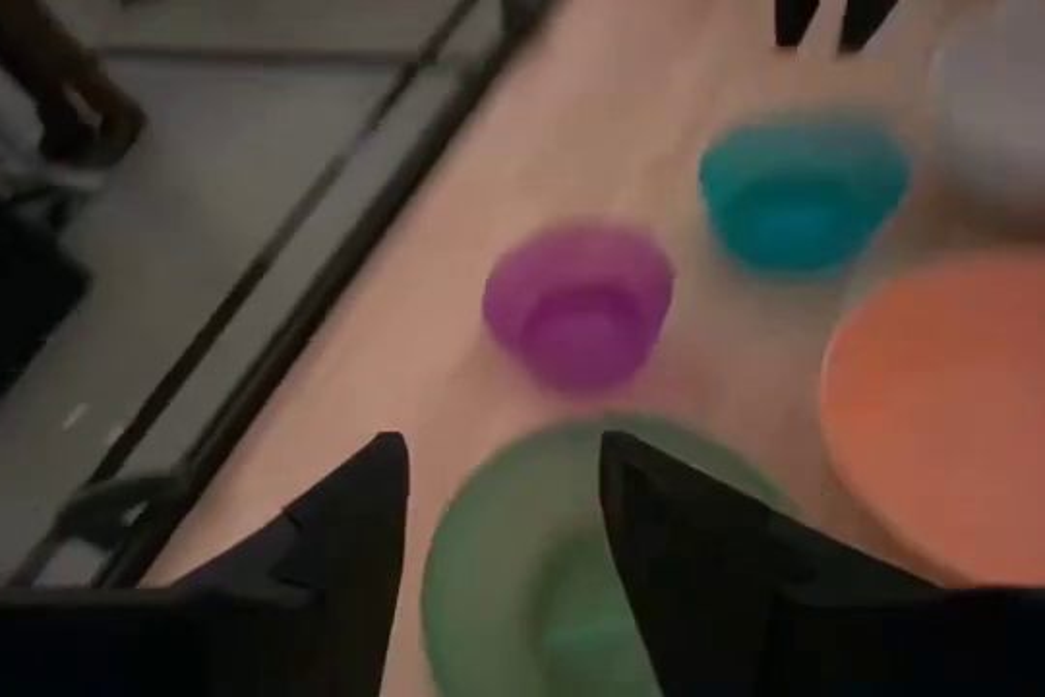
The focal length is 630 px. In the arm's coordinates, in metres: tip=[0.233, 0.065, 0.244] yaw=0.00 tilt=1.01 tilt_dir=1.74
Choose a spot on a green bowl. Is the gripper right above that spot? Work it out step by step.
Green bowl: pixel (529, 620)
Spot straight below the gripper: (615, 691)
Error right in the image ≈ -0.035 m
Error up in the image ≈ 0.029 m
Image right, in the arm's axes = (cos(yaw), sin(yaw)) = (cos(0.00), sin(0.00)) = (1.000, 0.000)
Image up, in the arm's axes = (-sin(yaw), cos(yaw)) = (0.000, 1.000)
Move = error right × image right + error up × image up = -0.035 × (1.000, 0.000) + 0.029 × (0.000, 1.000) = (-0.035, 0.029) m
Target = tip + move = (0.233, 0.065) + (-0.035, 0.029) = (0.198, 0.094) m
Length of the move = √((-0.035)² + 0.029²) = 0.045 m
Lined up (within 0.02 m)? 0.045 ≥ 0.02, so no
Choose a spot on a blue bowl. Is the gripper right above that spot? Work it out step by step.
Blue bowl: pixel (804, 175)
Spot straight below the gripper: (615, 691)
Error right in the image ≈ 0.180 m
Error up in the image ≈ 0.311 m
Image right, in the arm's axes = (cos(yaw), sin(yaw)) = (cos(0.00), sin(0.00)) = (1.000, 0.000)
Image up, in the arm's axes = (-sin(yaw), cos(yaw)) = (0.000, 1.000)
Move = error right × image right + error up × image up = 0.180 × (1.000, 0.000) + 0.311 × (0.000, 1.000) = (0.180, 0.311) m
Target = tip + move = (0.233, 0.065) + (0.180, 0.311) = (0.413, 0.376) m
Length of the move = √(0.180² + 0.311²) = 0.359 m
Lined up (within 0.02 m)? 0.359 ≥ 0.02, so no
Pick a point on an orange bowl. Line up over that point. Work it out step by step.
Orange bowl: pixel (945, 364)
Spot straight below the gripper: (615, 691)
Error right in the image ≈ 0.196 m
Error up in the image ≈ 0.142 m
Image right, in the arm's axes = (cos(yaw), sin(yaw)) = (cos(0.00), sin(0.00)) = (1.000, 0.000)
Image up, in the arm's axes = (-sin(yaw), cos(yaw)) = (0.000, 1.000)
Move = error right × image right + error up × image up = 0.196 × (1.000, 0.000) + 0.142 × (0.000, 1.000) = (0.196, 0.142) m
Target = tip + move = (0.233, 0.065) + (0.196, 0.142) = (0.429, 0.207) m
Length of the move = √(0.196² + 0.142²) = 0.242 m
Lined up to begin with (within 0.02 m)? 0.242 ≥ 0.02, so no
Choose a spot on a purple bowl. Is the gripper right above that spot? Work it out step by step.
Purple bowl: pixel (579, 287)
Spot straight below the gripper: (615, 691)
Error right in the image ≈ 0.015 m (measured in the arm's xy plane; from this camera angle, the point appears left of the landing spot)
Error up in the image ≈ 0.255 m
Image right, in the arm's axes = (cos(yaw), sin(yaw)) = (cos(0.00), sin(0.00)) = (1.000, 0.000)
Image up, in the arm's axes = (-sin(yaw), cos(yaw)) = (0.000, 1.000)
Move = error right × image right + error up × image up = 0.015 × (1.000, 0.000) + 0.255 × (0.000, 1.000) = (0.015, 0.255) m
Target = tip + move = (0.233, 0.065) + (0.015, 0.255) = (0.248, 0.320) m
Length of the move = √(0.015² + 0.255²) = 0.255 m
Lined up (within 0.02 m)? 0.255 ≥ 0.02, so no
